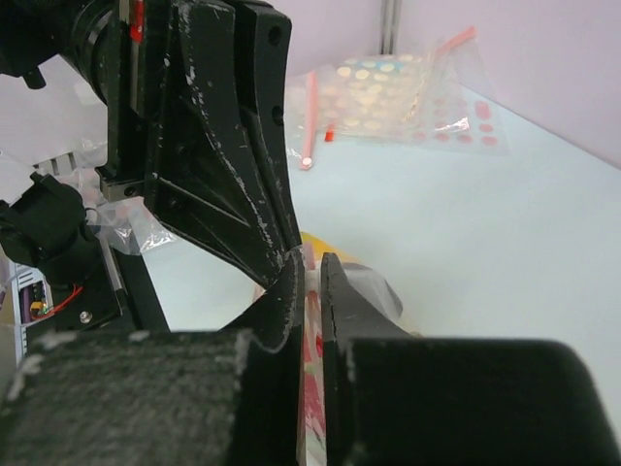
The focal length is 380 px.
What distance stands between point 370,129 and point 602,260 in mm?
407

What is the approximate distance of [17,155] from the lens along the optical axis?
0.654m

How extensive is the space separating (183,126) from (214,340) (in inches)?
5.68

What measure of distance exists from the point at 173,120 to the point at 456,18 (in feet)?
2.525

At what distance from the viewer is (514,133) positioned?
0.668 metres

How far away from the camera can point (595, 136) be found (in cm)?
60.9

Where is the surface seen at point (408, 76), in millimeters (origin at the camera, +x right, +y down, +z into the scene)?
(194, -331, 779)

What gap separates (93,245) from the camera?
1.663 ft

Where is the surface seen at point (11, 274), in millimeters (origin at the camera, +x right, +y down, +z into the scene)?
(-419, 52, 517)

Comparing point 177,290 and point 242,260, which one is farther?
point 177,290

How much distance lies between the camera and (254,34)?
6.08 inches

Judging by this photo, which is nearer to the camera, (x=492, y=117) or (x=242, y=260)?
(x=242, y=260)

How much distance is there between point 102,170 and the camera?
177 mm

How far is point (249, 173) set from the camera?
159mm

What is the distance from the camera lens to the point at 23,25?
0.204 meters

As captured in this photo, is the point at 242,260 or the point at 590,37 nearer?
the point at 242,260

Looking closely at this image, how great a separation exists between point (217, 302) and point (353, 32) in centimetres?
69.0
